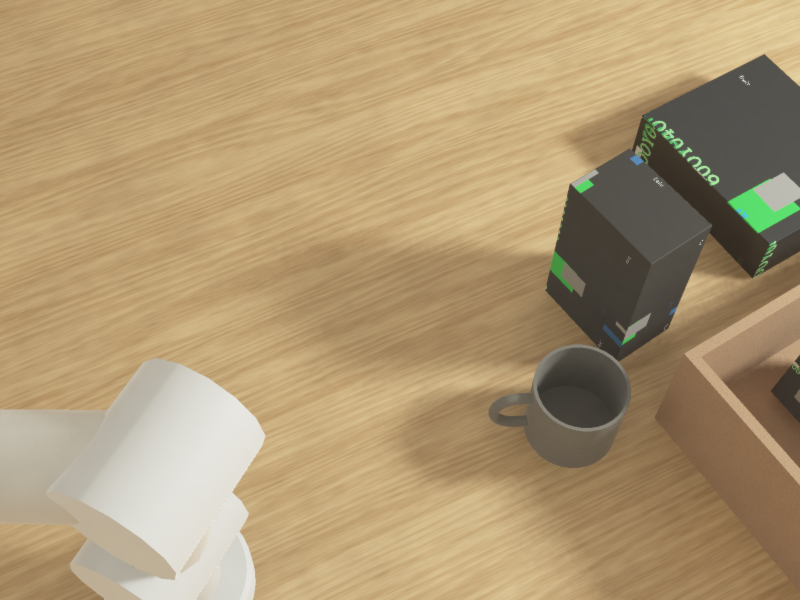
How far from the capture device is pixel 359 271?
3.624ft

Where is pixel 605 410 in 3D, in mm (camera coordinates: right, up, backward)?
(190, -102, -1021)

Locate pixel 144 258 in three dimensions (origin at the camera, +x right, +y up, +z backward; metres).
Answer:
(-0.256, 0.042, -1.109)

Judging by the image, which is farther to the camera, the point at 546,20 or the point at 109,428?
the point at 546,20

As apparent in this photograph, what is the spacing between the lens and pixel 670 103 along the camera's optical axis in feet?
3.78

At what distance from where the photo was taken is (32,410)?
697 millimetres

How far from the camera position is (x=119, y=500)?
2.053 feet

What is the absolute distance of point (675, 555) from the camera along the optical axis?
0.95 m

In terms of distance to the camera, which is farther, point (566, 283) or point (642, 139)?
point (642, 139)

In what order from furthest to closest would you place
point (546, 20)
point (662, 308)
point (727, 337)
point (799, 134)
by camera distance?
point (546, 20) → point (799, 134) → point (662, 308) → point (727, 337)

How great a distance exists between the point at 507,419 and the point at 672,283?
0.19m

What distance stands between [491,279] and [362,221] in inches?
5.81

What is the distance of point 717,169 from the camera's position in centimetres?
110.5

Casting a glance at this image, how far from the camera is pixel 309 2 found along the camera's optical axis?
4.292ft

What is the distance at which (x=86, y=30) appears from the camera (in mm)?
1278

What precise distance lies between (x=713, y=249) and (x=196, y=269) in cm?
52.3

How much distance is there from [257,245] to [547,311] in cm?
29.9
